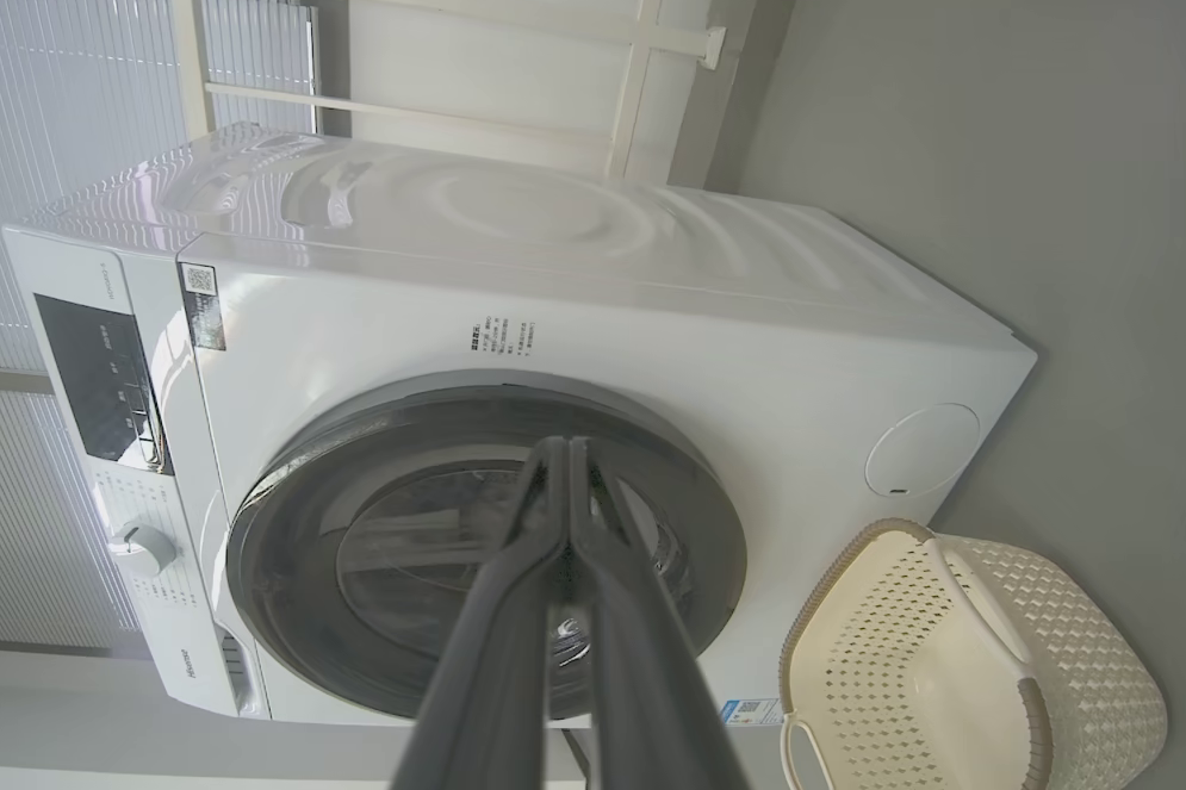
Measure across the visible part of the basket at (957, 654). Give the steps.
Real size ≈ 29.2 cm
Edges: (782, 654), (1134, 654)
Size in the image = 1134 − 782 = 352 px
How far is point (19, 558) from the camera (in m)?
1.830
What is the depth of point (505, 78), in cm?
120.5
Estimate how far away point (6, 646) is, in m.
2.029
